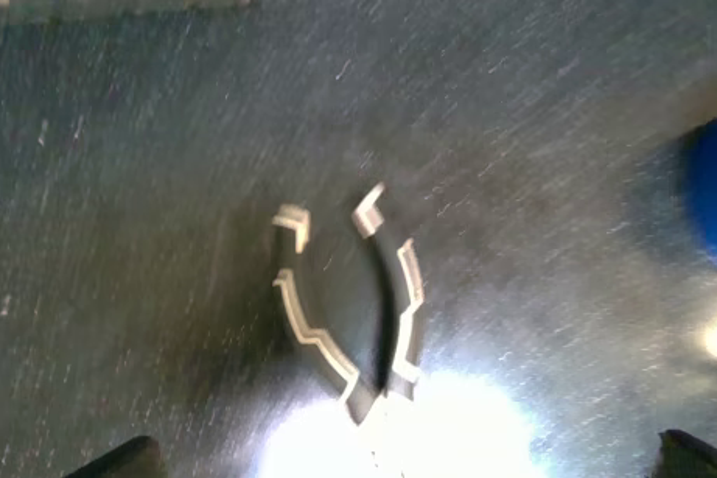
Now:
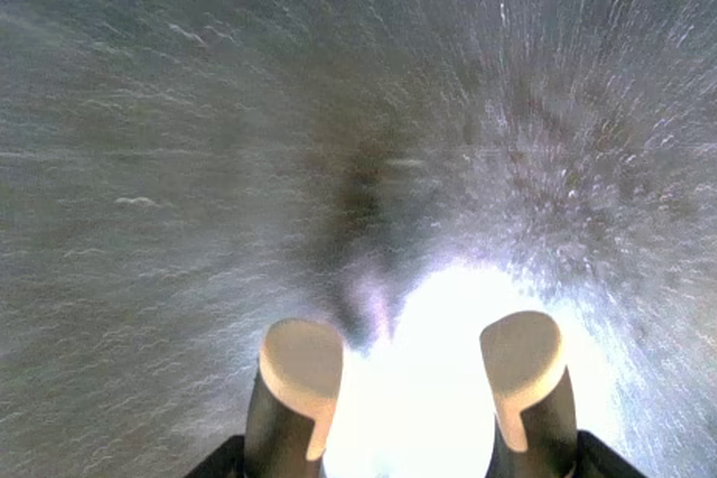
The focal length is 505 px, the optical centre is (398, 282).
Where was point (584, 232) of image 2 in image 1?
[461, 246]
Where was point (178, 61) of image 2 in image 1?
[33, 166]
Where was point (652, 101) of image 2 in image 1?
[484, 124]
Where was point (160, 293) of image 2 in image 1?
[50, 406]
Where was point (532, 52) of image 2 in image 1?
[373, 102]
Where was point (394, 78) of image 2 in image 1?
[255, 145]
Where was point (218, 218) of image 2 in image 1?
[103, 311]
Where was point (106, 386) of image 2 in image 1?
out of view
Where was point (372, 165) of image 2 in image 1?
[252, 227]
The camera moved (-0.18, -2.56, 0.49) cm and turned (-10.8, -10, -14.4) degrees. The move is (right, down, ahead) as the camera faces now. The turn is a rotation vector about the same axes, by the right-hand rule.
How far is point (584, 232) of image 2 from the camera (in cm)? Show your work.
Same point in image 1: (461, 246)
Lens distortion: small
Without the rotation = (461, 246) rotated by (10.8, 10, 14.4) degrees = (576, 175)
Disparity in y = 175 − 232 = -57 px
Pixels from centre = 175 − 282 = -107 px
Depth = (focal length × move down − pixels from centre × move ahead) / disparity = (505 × (-2.56) − (-107) × 0.49) / (-57) = (-1292.8 − (-52.43)) / (-57) = -1240.37 / (-57) = 21.8 cm
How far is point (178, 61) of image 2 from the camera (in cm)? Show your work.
Same point in image 1: (33, 166)
Lens distortion: small
Without the rotation = (33, 166) rotated by (10.8, 10, 14.4) degrees = (180, 1)
Disparity in y = 1 − 61 = -60 px
Pixels from centre = 1 − 282 = -281 px
Depth = (focal length × move down − pixels from centre × move ahead) / disparity = (505 × (-2.56) − (-281) × 0.49) / (-60) = (-1292.8 − (-137.69)) / (-60) = -1155.11 / (-60) = 19.3 cm
